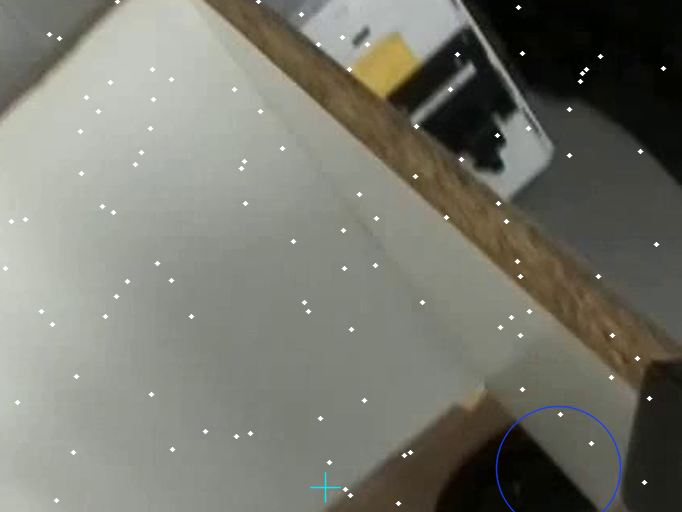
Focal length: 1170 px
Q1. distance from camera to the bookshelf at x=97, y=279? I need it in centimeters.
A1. Approximately 48.6 cm.

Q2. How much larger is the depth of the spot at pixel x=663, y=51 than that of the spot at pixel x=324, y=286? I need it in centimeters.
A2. Approximately 116.4 cm.

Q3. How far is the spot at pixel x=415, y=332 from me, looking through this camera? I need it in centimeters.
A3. Approximately 56.6 cm.

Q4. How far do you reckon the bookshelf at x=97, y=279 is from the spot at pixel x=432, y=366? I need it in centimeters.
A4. Approximately 17.7 cm.

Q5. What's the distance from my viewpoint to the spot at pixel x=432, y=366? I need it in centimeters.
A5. Approximately 57.8 cm.

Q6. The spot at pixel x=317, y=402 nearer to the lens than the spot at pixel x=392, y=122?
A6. No.

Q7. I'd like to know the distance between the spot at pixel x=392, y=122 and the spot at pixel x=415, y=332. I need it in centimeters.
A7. Approximately 24.3 cm.

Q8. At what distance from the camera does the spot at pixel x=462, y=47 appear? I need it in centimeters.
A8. Approximately 158.6 cm.

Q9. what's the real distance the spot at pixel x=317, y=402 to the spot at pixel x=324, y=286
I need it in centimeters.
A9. Approximately 6.0 cm.

